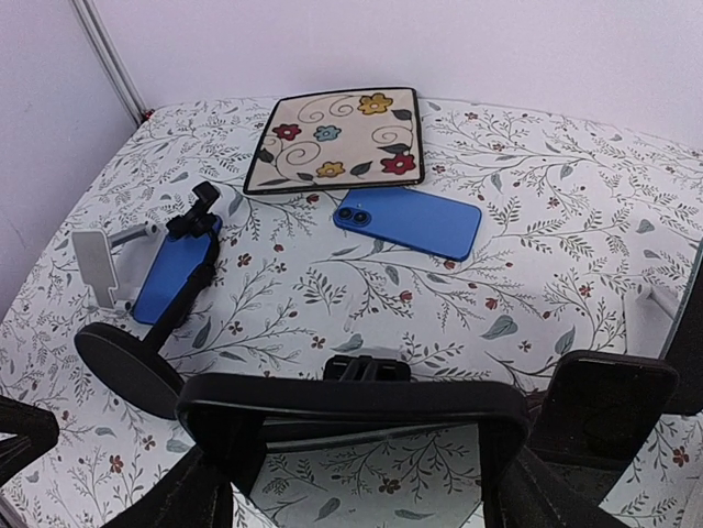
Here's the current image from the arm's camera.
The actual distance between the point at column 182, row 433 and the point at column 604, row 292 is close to 41 centimetres.
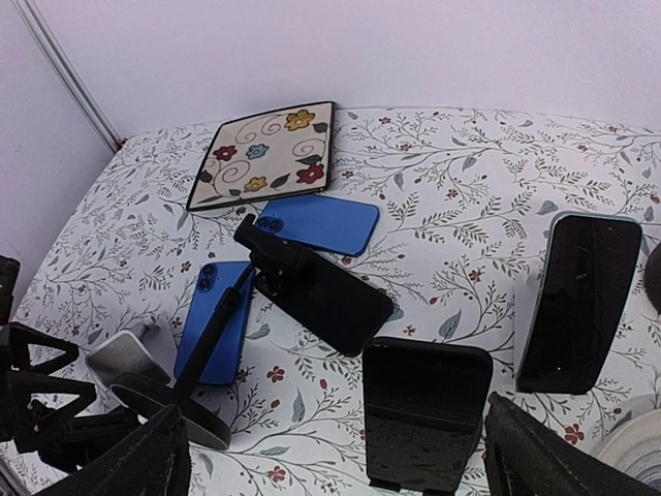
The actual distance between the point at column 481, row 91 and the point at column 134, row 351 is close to 55 centimetres.
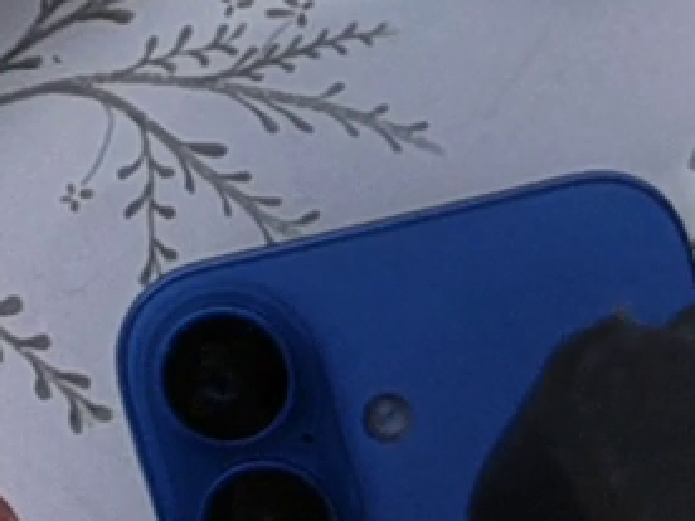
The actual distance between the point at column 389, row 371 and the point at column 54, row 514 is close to 6 centimetres.
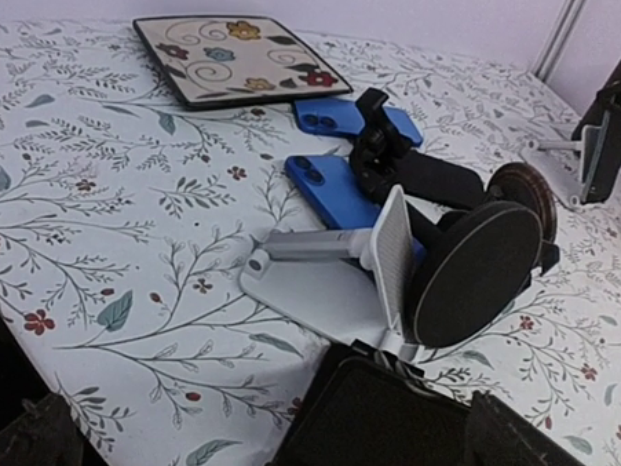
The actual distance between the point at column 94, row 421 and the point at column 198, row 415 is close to 6 centimetres.
